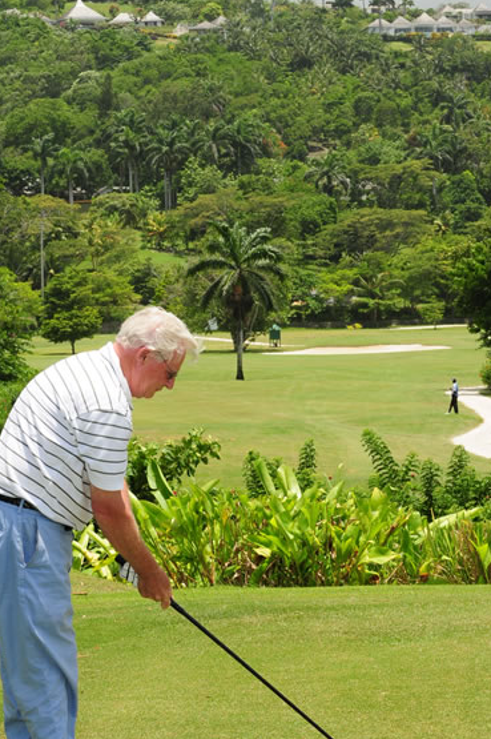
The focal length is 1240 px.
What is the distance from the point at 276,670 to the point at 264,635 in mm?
1162

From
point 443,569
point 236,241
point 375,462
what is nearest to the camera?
point 443,569

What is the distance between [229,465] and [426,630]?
24.0 m

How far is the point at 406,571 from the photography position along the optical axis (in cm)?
1127

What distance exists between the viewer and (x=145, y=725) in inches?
220

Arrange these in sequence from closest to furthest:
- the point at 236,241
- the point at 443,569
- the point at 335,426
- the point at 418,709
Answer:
the point at 418,709 < the point at 443,569 < the point at 335,426 < the point at 236,241

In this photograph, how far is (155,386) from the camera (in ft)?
14.7

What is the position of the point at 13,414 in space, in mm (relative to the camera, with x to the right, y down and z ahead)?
(-839, 164, 4496)

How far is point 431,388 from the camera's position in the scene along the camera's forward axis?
5446cm

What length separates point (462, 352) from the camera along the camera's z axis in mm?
76224

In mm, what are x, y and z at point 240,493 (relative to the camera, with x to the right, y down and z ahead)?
(-60, 1394, 13906)

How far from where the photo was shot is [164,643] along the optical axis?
25.6 feet

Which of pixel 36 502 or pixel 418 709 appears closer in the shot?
pixel 36 502

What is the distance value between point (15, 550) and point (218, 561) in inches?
283

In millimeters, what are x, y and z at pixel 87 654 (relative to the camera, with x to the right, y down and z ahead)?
(-969, 1743, 7545)

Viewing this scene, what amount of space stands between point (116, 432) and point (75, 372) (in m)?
0.27

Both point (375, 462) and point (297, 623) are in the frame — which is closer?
point (297, 623)

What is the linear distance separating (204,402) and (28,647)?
145 feet

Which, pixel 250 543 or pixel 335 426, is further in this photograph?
pixel 335 426

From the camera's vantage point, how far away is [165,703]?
5991 mm

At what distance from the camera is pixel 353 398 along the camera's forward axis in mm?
50482

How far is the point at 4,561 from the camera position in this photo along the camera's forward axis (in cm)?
434

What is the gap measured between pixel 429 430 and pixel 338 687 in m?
34.3
